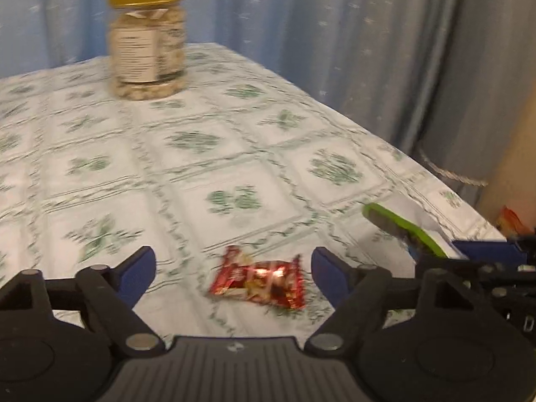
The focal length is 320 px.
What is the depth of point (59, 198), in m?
0.22
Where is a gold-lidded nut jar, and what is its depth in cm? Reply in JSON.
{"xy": [145, 34], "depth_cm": 32.7}
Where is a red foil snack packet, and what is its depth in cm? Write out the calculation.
Pixel: (267, 282)
Edges: (219, 268), (302, 283)
Span in pixels = √((302 − 219)² + (283 − 268)²) = 84 px
Physical span ≈ 4.9 cm
Distance = focal length × physical span ÷ span in pixels = 320 × 4.9 ÷ 84 = 18.7 cm
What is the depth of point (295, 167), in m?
0.28
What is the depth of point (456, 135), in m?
0.92
